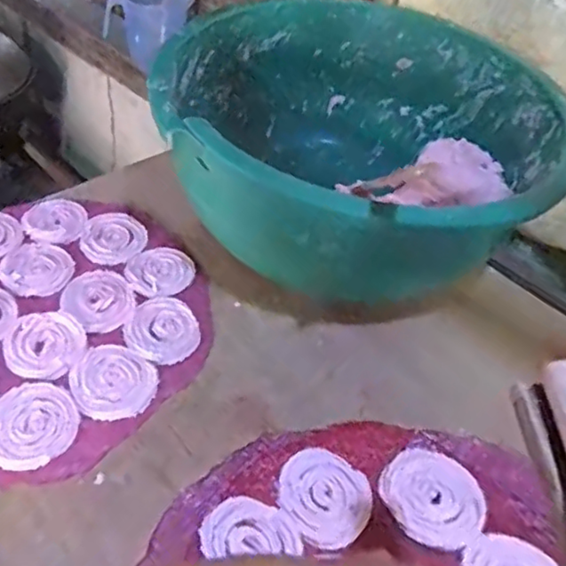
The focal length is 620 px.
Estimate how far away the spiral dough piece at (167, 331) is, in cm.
63.1
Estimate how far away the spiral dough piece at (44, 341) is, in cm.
60.7
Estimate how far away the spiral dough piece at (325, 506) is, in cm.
50.6
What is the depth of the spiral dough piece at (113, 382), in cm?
58.1
